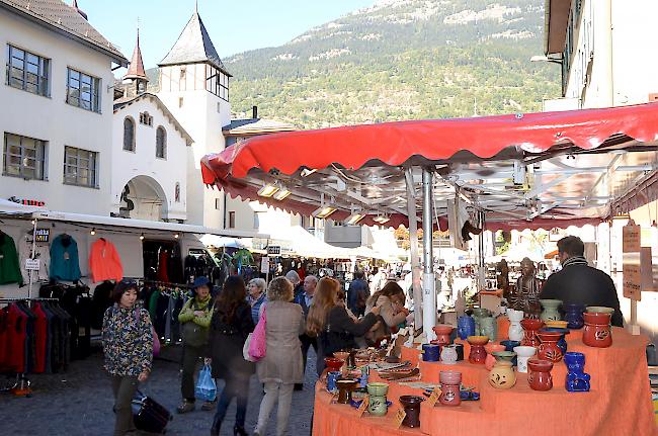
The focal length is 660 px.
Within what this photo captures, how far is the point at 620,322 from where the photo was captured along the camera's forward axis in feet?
18.9

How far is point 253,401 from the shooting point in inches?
353

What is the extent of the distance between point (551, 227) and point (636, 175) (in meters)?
7.01

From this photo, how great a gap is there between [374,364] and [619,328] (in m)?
2.00

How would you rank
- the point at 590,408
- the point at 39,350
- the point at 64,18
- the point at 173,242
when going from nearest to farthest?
the point at 590,408 < the point at 39,350 < the point at 173,242 < the point at 64,18

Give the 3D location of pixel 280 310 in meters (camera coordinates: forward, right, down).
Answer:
(6.36, -0.47, 0.89)

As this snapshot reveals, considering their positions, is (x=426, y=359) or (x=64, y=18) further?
(x=64, y=18)

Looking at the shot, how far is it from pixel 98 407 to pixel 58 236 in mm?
5169

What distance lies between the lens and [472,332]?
4.77 meters

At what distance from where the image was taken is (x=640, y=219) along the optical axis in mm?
8727

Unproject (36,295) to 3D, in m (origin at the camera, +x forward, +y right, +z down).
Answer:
(12.38, -5.51, 1.47)

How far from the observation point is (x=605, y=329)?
405cm

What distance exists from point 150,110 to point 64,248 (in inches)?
881

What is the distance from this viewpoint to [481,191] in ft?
25.8

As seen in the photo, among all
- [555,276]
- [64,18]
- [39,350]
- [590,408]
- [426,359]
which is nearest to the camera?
[590,408]

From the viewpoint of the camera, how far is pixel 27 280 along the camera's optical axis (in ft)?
40.4

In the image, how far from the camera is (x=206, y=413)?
820cm

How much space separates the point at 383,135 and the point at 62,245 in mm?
10217

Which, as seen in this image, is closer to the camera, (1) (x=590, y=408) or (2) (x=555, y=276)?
(1) (x=590, y=408)

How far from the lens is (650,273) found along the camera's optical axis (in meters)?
7.70

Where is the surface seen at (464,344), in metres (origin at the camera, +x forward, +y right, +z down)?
(4.63, 0.95, 0.89)

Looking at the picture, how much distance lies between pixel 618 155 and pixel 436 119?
7.31 ft

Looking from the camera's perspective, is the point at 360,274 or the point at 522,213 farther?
the point at 360,274
